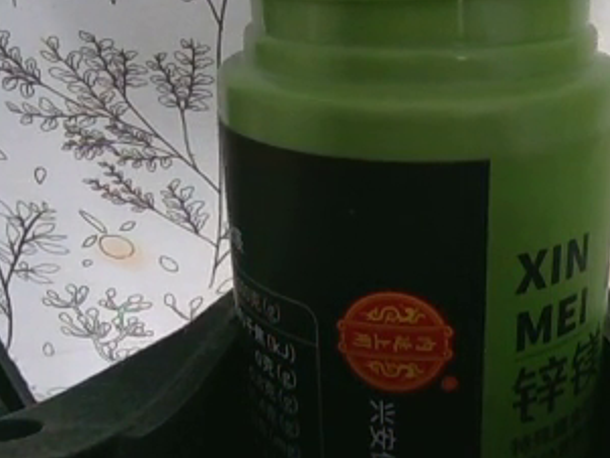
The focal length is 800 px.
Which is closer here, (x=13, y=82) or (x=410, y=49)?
(x=410, y=49)

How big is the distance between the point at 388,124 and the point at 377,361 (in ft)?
0.087

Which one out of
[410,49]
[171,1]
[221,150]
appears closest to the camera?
[410,49]

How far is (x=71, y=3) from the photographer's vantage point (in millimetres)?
161

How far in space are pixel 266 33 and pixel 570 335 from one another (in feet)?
0.157

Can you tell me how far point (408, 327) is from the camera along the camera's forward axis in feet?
0.277

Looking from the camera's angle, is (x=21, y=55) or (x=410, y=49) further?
(x=21, y=55)

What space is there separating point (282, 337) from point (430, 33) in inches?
1.52

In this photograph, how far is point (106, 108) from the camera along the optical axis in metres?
0.180

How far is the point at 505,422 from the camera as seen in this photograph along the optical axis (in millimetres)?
89

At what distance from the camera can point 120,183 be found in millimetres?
198

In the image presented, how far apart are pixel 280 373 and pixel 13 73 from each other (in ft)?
0.366

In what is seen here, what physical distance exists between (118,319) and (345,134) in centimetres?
17.5

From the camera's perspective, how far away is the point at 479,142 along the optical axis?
76 mm

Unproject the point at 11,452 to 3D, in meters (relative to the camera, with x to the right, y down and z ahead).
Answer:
(-0.022, 0.017, 0.067)

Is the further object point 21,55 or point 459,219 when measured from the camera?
point 21,55

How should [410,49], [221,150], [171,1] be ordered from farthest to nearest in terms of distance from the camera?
[171,1] → [221,150] → [410,49]

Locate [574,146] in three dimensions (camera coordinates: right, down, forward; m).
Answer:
(0.028, -0.008, 0.080)

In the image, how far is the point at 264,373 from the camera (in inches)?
3.87

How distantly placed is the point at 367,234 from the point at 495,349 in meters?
0.019

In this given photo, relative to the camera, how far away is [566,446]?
95 mm

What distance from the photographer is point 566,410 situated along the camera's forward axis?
0.093 m

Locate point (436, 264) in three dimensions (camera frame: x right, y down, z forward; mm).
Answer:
(14, 4, 81)
